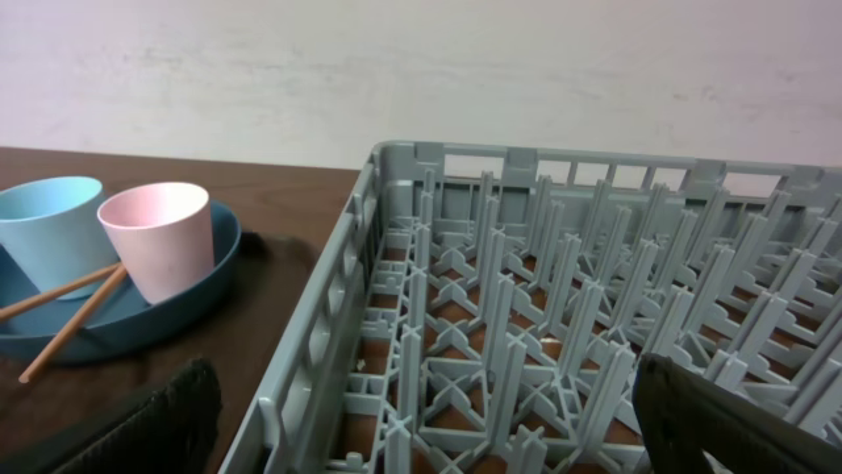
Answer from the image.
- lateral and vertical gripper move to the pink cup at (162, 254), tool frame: Left: 18.8 centimetres, down: 7.1 centimetres.
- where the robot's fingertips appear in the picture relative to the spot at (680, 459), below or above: Above.
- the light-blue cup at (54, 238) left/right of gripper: Left.
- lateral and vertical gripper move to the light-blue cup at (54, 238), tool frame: Left: 26.9 centimetres, down: 6.1 centimetres.
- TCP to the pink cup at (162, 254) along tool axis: 20.3 centimetres.
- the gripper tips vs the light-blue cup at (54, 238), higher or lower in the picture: Lower.
